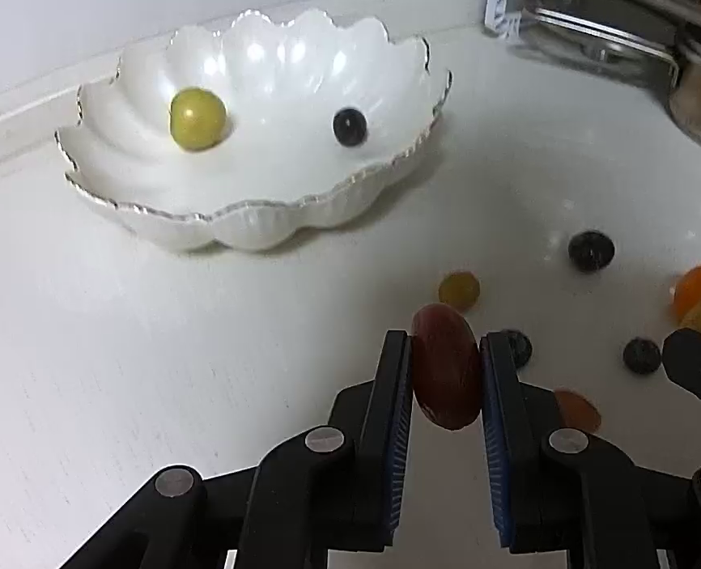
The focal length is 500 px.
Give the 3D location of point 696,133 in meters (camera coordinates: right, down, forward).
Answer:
(0.325, -0.138, 0.372)

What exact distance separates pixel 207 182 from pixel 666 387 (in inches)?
12.93

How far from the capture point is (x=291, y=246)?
1.037 ft

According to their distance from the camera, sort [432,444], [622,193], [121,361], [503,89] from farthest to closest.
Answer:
[503,89] > [622,193] > [121,361] > [432,444]

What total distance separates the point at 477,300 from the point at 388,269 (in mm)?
57

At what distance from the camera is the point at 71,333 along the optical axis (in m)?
0.276

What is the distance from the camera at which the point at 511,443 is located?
7.7cm

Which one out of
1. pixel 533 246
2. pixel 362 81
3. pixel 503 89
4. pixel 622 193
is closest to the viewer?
pixel 533 246

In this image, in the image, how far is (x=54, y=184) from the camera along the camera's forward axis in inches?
14.73

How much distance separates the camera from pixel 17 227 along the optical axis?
0.341 meters

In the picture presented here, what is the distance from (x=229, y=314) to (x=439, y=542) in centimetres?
16.7

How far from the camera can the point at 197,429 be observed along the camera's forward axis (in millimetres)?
238

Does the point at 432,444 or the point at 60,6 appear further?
the point at 60,6

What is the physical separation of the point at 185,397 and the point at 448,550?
0.149 metres

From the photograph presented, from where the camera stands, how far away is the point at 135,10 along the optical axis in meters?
0.389

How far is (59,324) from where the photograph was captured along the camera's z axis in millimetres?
281

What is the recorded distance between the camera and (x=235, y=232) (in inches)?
10.20

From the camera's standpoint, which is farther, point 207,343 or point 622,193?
point 622,193

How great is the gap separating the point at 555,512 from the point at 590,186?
333 mm

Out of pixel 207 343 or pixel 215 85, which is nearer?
pixel 207 343

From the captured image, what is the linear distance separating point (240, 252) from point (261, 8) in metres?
0.288

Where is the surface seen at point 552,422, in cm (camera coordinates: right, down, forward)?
(3.5, 2.6, 8.2)

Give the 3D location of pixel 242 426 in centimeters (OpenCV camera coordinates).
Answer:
(-5.5, 7.1, 23.9)
